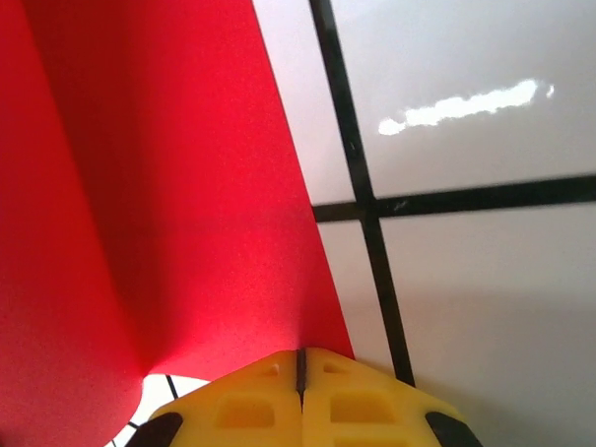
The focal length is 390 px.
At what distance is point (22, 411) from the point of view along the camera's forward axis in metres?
0.085

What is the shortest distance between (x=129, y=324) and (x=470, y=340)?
0.338 ft

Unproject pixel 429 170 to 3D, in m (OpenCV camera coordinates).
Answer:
(0.020, -0.008, 0.061)

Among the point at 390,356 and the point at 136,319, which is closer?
the point at 390,356

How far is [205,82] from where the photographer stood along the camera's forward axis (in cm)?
8.1

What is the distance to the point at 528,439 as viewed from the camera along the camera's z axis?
66 millimetres

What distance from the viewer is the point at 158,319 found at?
0.401 ft

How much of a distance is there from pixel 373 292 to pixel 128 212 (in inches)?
2.95

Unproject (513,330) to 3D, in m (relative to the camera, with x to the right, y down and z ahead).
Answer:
(0.034, 0.017, 0.061)

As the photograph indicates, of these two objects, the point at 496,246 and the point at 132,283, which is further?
the point at 132,283

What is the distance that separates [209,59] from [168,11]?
0.014 metres

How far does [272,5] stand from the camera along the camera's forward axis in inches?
2.66

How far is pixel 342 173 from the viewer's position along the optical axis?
0.232ft

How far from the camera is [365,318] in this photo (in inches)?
3.10

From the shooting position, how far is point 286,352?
86mm

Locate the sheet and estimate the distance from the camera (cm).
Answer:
(156, 204), 10.4 cm

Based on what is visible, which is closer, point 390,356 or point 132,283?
point 390,356
